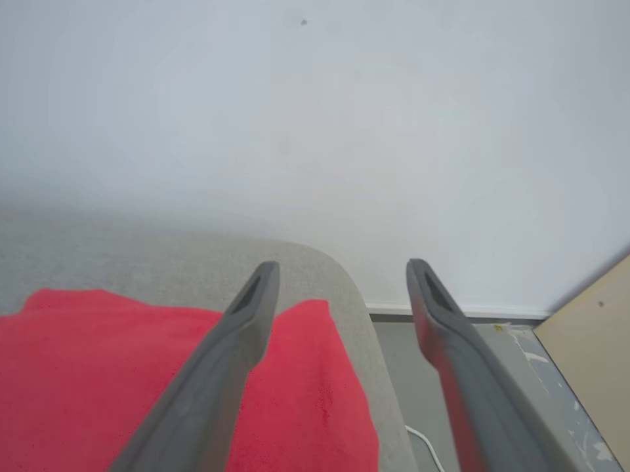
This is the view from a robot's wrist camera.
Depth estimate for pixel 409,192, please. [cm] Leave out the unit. 51.8
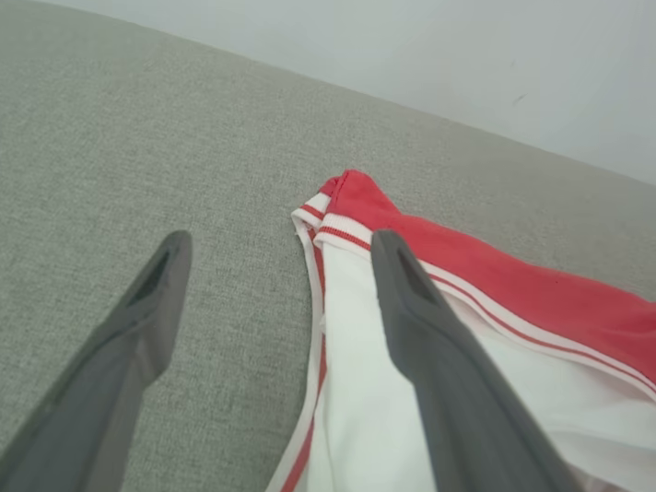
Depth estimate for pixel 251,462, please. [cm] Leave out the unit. 15.2
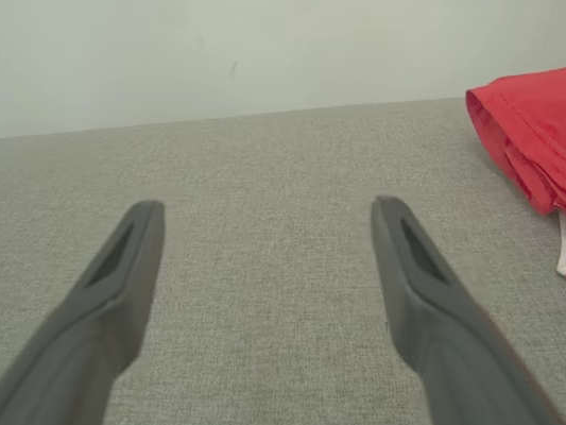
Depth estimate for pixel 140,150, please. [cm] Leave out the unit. 41.2
